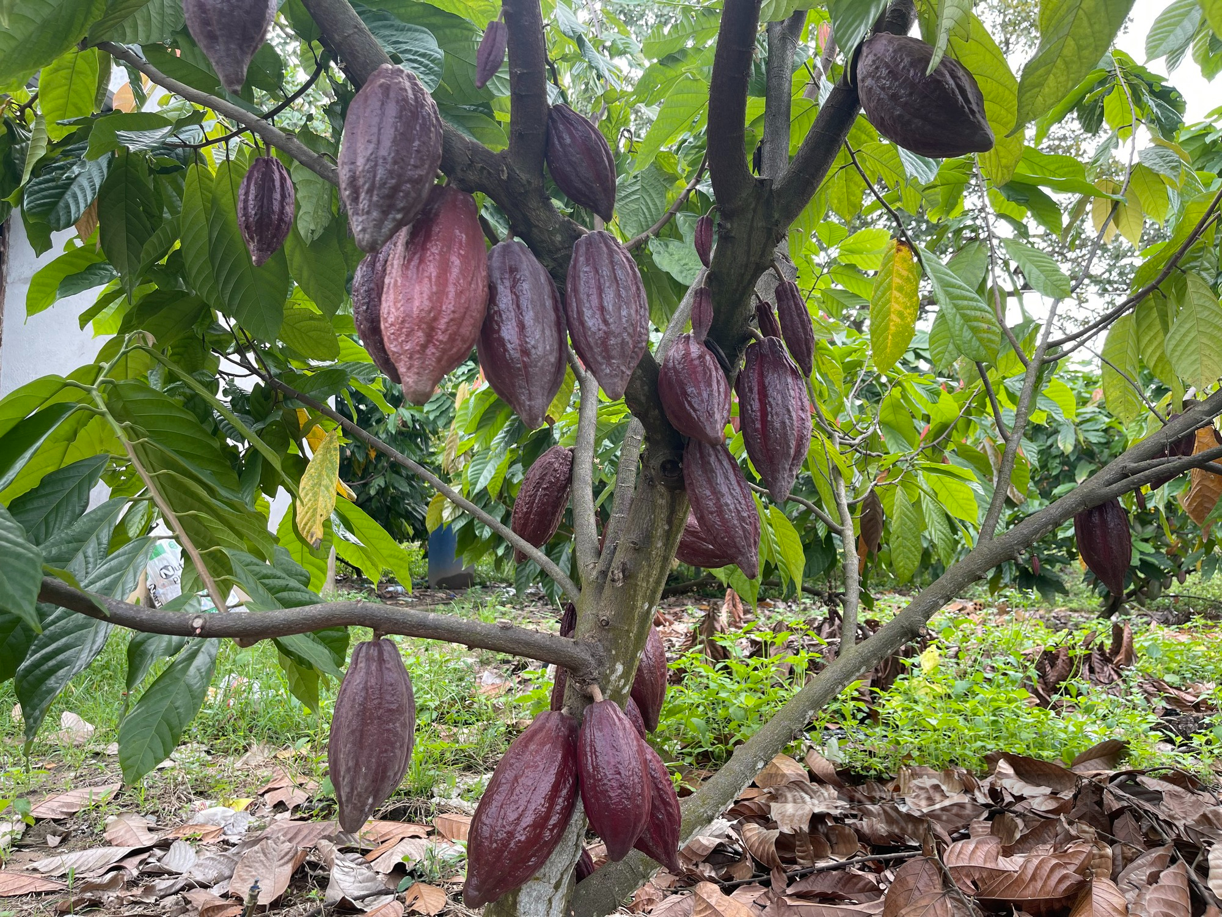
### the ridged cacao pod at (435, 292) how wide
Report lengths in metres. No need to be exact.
0.09

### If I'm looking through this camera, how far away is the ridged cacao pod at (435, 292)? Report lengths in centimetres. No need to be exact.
90

